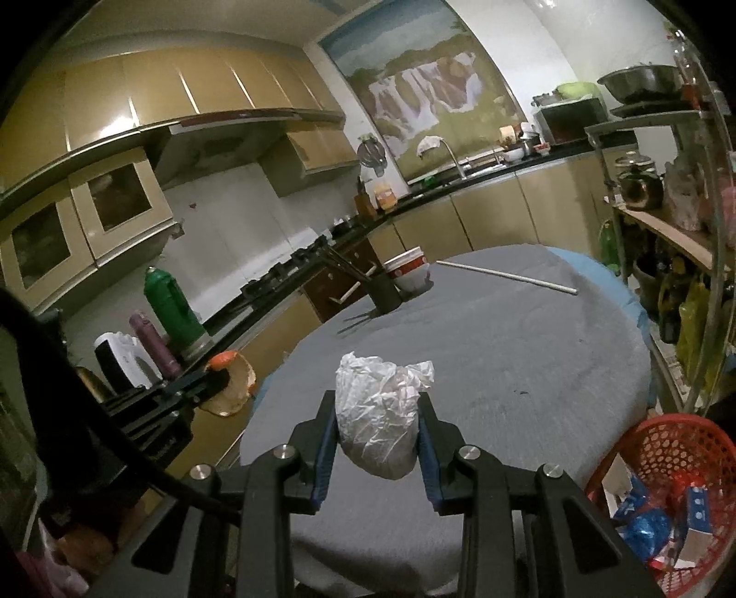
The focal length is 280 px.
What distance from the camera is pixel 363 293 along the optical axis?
134.7 centimetres

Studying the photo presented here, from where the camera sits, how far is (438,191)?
5.105ft

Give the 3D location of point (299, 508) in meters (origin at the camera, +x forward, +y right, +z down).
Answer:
(0.066, -0.021, 0.053)

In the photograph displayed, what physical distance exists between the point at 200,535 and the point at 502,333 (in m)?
0.481

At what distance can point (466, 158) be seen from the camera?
1.799 meters

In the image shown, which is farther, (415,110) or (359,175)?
(359,175)

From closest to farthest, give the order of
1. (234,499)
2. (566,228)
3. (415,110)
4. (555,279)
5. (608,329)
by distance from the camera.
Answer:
1. (234,499)
2. (608,329)
3. (555,279)
4. (566,228)
5. (415,110)

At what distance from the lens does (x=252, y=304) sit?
104.3 centimetres

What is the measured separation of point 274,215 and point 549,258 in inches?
65.76

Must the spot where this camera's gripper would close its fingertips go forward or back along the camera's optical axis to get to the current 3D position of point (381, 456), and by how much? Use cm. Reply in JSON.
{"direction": "back", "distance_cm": 3.7}

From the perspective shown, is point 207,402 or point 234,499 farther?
point 207,402

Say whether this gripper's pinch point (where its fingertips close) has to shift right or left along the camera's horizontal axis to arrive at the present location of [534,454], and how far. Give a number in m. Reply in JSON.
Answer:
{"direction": "right", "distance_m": 0.169}

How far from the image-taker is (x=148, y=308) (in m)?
0.990

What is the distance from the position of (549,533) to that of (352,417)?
7.3 centimetres

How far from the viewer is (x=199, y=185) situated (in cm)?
126.9

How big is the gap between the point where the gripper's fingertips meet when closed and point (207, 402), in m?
0.137

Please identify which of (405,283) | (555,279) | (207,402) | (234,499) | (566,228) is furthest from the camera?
(566,228)

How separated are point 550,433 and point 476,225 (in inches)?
61.03

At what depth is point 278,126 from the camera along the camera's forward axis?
50.88 inches

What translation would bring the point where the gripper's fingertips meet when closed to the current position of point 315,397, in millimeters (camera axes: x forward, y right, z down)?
(432, -119, 117)

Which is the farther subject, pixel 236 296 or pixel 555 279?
pixel 236 296

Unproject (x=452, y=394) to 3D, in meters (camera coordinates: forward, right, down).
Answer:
(0.389, 0.115, 0.103)

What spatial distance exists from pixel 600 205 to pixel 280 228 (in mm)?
2017

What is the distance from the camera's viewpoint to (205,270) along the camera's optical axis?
1272mm

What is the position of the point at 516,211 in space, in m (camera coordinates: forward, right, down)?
(1.397, 0.837, -0.649)

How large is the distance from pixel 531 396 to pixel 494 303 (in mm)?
271

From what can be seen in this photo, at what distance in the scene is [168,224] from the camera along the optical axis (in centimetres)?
84.2
